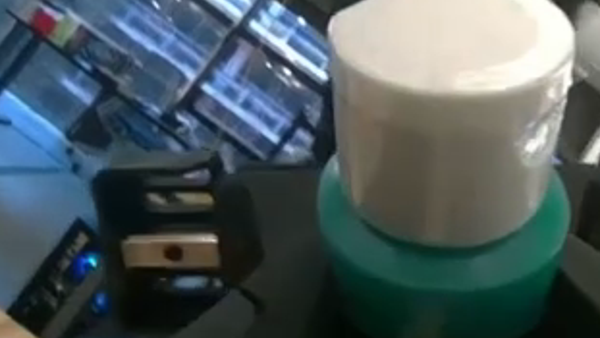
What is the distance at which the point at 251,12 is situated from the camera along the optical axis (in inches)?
189.11

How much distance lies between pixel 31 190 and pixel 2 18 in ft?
5.07

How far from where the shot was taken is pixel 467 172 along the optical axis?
0.225 feet

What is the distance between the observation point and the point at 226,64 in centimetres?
474.7

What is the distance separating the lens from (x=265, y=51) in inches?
186.96

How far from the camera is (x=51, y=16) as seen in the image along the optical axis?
4372mm

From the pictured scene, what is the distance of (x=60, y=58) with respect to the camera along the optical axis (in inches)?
183.69

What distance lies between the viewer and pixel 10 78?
469.1cm

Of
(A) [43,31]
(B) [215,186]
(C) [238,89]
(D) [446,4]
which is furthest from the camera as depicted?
(C) [238,89]

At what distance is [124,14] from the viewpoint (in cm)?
486.1

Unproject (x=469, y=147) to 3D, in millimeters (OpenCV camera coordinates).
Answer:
(19, -2, 66)

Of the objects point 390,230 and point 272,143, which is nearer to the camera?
point 390,230

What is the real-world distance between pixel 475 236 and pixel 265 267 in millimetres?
27

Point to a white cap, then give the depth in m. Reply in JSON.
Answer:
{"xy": [452, 58], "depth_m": 0.066}

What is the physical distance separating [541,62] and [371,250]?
3.1 cm

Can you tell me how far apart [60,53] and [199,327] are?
466.9cm

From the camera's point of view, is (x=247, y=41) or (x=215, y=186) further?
(x=247, y=41)

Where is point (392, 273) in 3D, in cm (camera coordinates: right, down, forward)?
(1.1, 1.3, 7.6)
